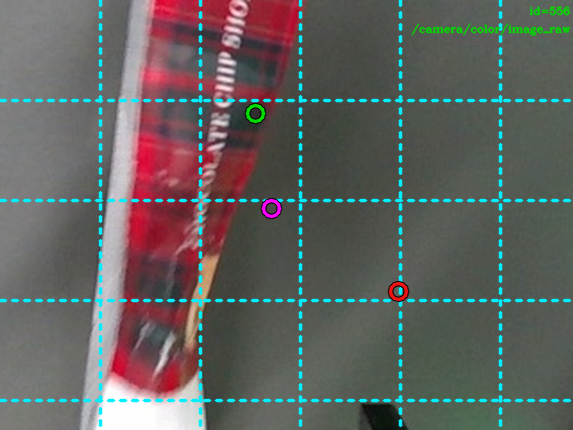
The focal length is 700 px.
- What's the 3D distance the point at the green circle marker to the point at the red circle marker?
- 8.8 in
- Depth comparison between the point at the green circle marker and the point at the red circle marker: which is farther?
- the point at the red circle marker
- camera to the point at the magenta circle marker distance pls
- 13.4 in
